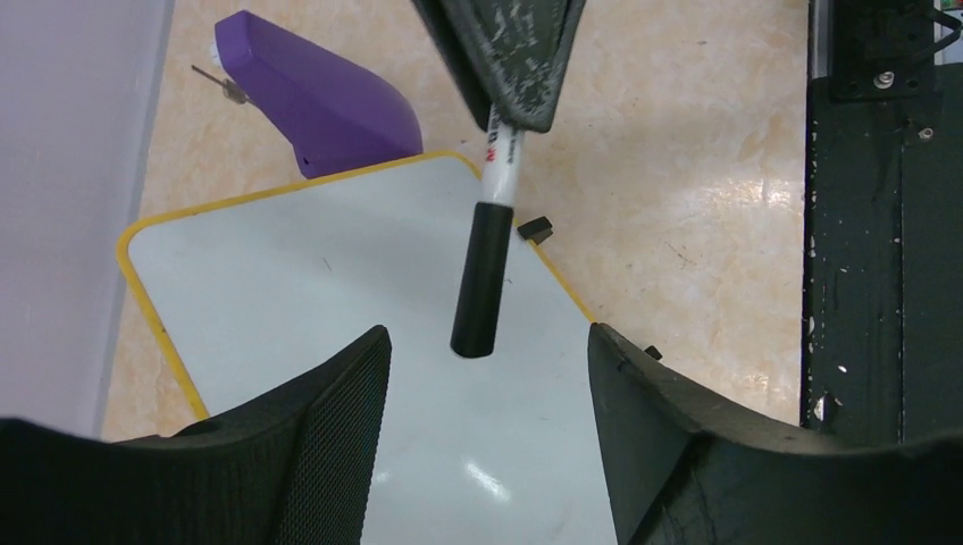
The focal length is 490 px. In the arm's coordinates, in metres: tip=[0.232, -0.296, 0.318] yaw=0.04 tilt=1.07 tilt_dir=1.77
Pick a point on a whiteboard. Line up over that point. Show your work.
Whiteboard: at (271, 271)
Where the gripper would land: (489, 336)
Offset right in the image ≈ -0.177 m
Offset up in the image ≈ 0.047 m
Image right, in the arm's axes = (cos(yaw), sin(yaw)) = (cos(0.04), sin(0.04)) = (0.999, 0.040)
Image up, in the arm's axes = (-sin(yaw), cos(yaw)) = (-0.040, 0.999)
Move = offset right · image right + offset up · image up = -0.177 · (0.999, 0.040) + 0.047 · (-0.040, 0.999) = (-0.179, 0.040) m
Target = tip + move = (0.232, -0.296) + (-0.179, 0.040) = (0.053, -0.256) m
Distance to move = √((-0.179)² + 0.040²) = 0.183 m
Already lined up (within 0.02 m)? 0.183 ≥ 0.02, so no
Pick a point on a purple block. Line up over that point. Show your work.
Purple block: at (338, 112)
Where the gripper would land: (489, 336)
Offset right in the image ≈ -0.174 m
Offset up in the image ≈ 0.184 m
Image right, in the arm's axes = (cos(yaw), sin(yaw)) = (cos(0.04), sin(0.04)) = (0.999, 0.040)
Image up, in the arm's axes = (-sin(yaw), cos(yaw)) = (-0.040, 0.999)
Move = offset right · image right + offset up · image up = -0.174 · (0.999, 0.040) + 0.184 · (-0.040, 0.999) = (-0.181, 0.177) m
Target = tip + move = (0.232, -0.296) + (-0.181, 0.177) = (0.051, -0.119) m
Distance to move = √((-0.181)² + 0.177²) = 0.253 m
Already lined up (within 0.02 m)? 0.253 ≥ 0.02, so no
